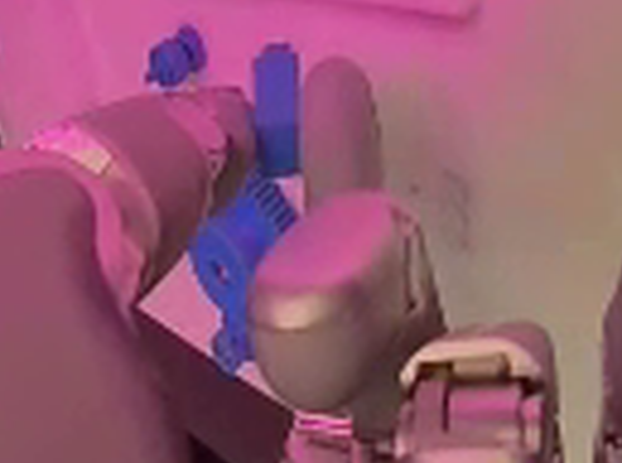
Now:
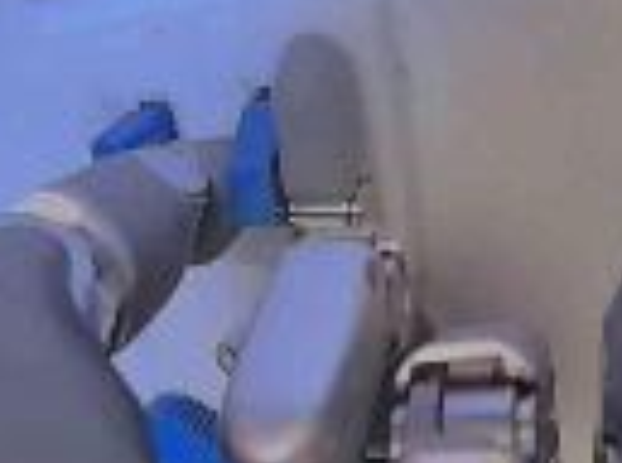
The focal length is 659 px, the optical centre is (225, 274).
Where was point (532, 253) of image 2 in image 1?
out of view
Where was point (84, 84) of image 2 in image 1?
out of view
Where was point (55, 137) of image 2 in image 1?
out of view
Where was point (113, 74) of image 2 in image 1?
out of view
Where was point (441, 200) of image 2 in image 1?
out of view
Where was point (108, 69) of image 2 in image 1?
out of view
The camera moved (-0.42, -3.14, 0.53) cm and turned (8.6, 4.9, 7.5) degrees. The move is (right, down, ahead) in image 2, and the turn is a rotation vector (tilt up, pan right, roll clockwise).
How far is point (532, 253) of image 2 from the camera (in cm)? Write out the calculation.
Same point in image 1: out of view, so can't triangulate
Estimated depth ≈ 12.3 cm
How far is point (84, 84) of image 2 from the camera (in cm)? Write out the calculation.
Same point in image 1: out of view, so can't triangulate
Estimated depth ≈ 17.5 cm
